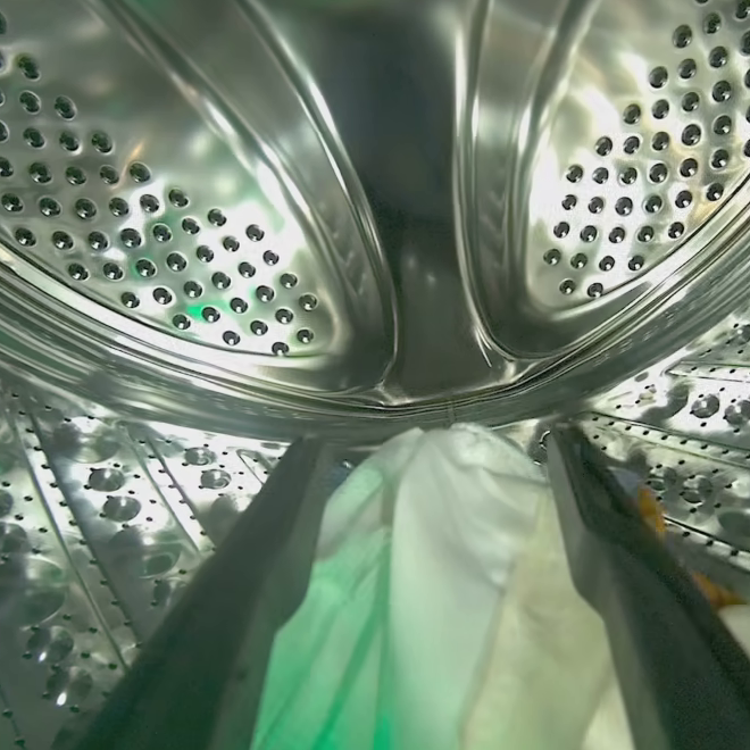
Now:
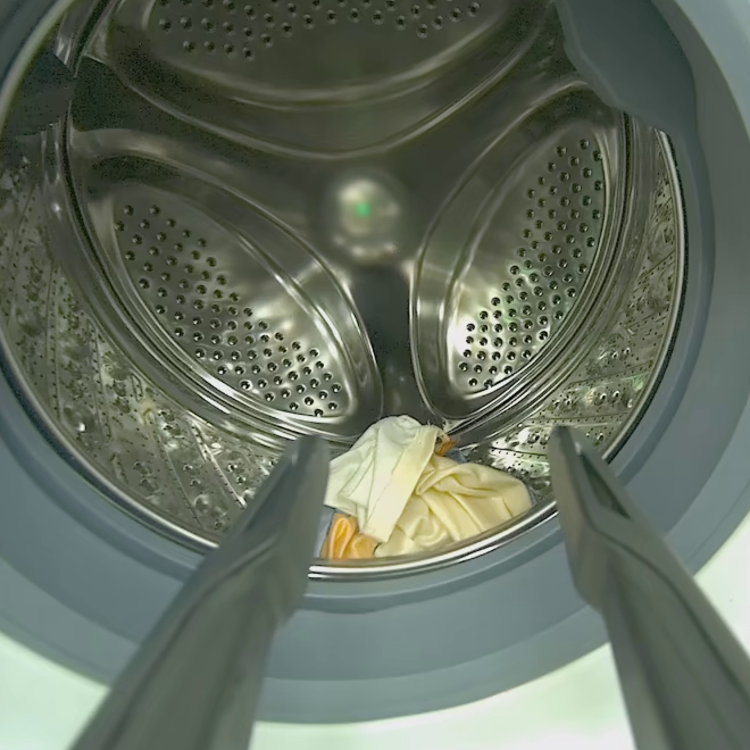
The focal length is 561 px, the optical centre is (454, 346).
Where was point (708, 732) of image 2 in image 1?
out of view
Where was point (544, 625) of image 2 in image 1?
out of view
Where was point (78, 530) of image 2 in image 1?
out of view
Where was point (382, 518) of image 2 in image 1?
out of view
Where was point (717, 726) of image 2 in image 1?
out of view
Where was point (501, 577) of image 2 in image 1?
out of view
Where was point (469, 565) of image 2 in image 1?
out of view
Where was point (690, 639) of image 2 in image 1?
on the gripper
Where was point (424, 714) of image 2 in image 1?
out of view
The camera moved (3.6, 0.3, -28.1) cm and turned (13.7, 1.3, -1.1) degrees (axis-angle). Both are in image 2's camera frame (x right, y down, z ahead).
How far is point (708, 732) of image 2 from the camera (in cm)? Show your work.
Match in image 1: out of view, so can't triangulate
Depth ~ 5.6 cm
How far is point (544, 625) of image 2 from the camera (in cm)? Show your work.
Match in image 1: out of view, so can't triangulate
Depth ~ 24.3 cm
